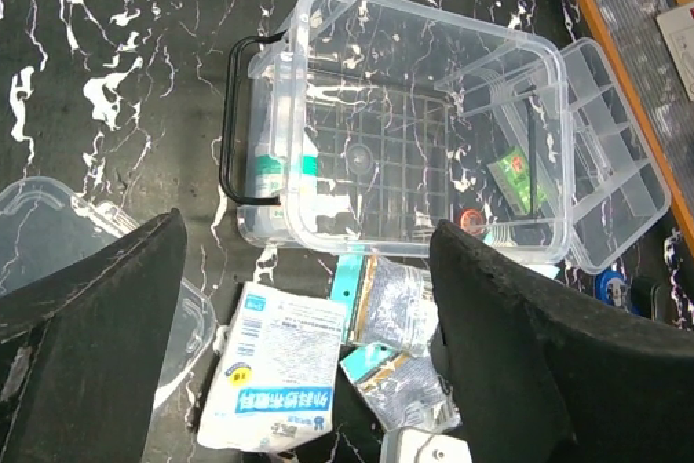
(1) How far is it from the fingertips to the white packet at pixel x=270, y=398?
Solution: Estimated at 27.8 centimetres.
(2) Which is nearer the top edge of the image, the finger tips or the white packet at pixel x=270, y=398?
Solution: The finger tips are nearer the top of the image than the white packet at pixel x=270, y=398.
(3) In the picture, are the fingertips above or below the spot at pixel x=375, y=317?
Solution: In the picture, the fingertips are above the spot at pixel x=375, y=317.
